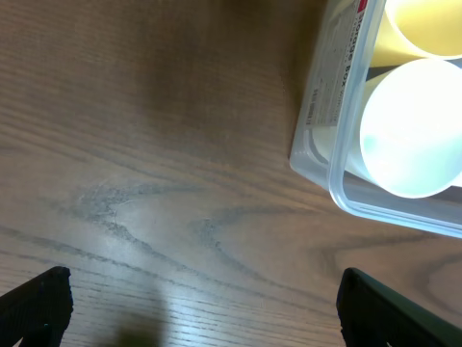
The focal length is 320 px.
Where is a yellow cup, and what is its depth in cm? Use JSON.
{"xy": [443, 29], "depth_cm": 19.3}
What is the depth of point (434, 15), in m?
0.20
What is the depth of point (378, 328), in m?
0.07
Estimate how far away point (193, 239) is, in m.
0.26
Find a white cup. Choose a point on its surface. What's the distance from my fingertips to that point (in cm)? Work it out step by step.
Where the fingertips would meet: pixel (198, 288), depth ≈ 9.5 cm
White cup: pixel (420, 130), depth ≈ 18.4 cm
Ahead = object depth − fingertip depth = 18.4 − 9.5 = 8.9 cm
Right of the fingertips ≈ 13.0 cm
Down from the fingertips ≈ -6.1 cm
Total distance = √(ahead² + right² + down²) = √(8.9² + 13.0² + (-6.1)²) = 16.9 cm
